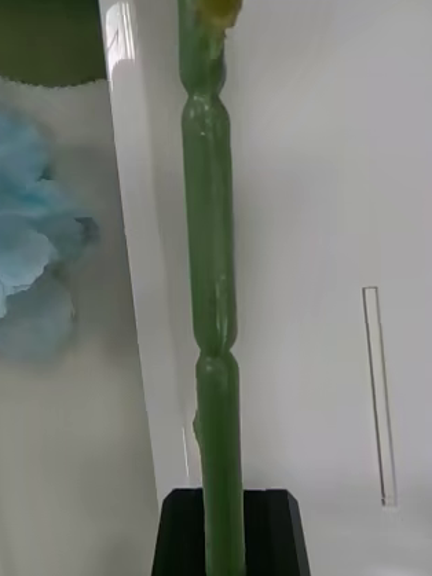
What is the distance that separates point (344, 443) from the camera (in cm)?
19.1

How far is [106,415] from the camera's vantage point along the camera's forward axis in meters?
0.23

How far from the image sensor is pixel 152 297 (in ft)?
0.56

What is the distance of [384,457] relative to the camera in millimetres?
191

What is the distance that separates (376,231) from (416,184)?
0.02 metres

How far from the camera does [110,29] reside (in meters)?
0.16

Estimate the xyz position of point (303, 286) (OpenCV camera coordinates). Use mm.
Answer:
(30, -1, 187)

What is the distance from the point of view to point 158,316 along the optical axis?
17.2 cm

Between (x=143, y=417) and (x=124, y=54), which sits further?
(x=143, y=417)

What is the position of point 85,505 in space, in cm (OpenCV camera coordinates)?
(-5.4, 9.0, 23.5)

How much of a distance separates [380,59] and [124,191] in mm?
92

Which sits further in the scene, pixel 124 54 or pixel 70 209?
pixel 70 209

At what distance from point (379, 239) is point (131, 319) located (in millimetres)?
98

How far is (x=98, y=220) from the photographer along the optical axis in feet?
0.70

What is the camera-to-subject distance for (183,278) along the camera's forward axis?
17.0cm

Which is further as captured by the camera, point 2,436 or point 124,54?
point 2,436

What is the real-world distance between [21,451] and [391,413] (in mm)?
156

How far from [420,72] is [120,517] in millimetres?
204

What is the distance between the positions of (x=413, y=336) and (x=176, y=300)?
0.261 feet

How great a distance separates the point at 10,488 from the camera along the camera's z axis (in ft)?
0.81

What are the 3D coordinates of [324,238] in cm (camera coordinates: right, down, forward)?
(3.7, -1.7, 18.2)
